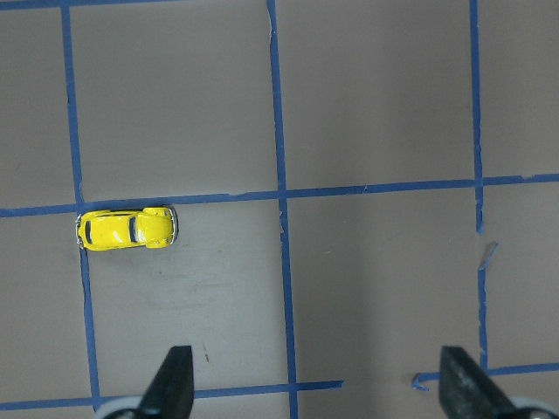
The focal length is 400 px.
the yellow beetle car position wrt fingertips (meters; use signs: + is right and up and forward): (-0.16, +0.00, +0.30)
